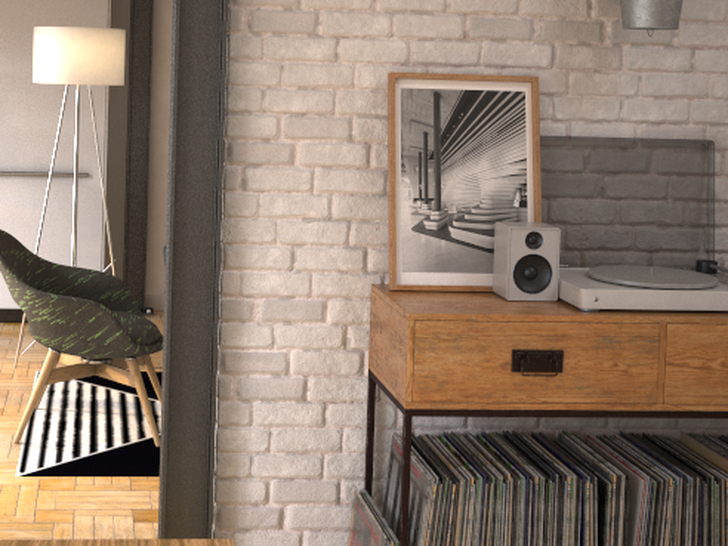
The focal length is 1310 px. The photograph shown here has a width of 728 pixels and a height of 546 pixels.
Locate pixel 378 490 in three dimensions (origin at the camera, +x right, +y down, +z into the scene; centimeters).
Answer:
(3, 59, 374)

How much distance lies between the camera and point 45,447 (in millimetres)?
5248

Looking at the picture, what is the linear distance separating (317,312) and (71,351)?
1.96 meters

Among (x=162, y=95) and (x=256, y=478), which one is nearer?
(x=256, y=478)

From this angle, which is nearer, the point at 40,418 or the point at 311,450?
the point at 311,450

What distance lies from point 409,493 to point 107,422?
2.68m

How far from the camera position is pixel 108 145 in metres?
8.07

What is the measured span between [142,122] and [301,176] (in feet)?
15.3

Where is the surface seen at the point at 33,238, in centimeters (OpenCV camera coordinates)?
(-192, -19, 751)

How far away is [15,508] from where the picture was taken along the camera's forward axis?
14.9ft

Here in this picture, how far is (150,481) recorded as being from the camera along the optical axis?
4.92m

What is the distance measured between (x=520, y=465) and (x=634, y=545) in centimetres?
33

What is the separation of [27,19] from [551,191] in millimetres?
4530

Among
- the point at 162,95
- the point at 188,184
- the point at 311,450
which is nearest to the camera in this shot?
the point at 188,184

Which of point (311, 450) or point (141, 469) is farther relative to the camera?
point (141, 469)

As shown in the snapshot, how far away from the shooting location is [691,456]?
363 cm

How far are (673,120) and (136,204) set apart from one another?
489 cm

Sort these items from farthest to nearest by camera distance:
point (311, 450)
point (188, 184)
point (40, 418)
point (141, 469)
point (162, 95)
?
point (162, 95) > point (40, 418) > point (141, 469) > point (311, 450) > point (188, 184)

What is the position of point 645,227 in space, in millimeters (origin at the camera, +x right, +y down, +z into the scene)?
(771, -133, 3743)

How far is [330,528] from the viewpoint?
3729 mm

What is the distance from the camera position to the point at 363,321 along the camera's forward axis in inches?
144

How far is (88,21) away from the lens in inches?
290

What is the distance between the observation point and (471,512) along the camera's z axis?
3.32 m
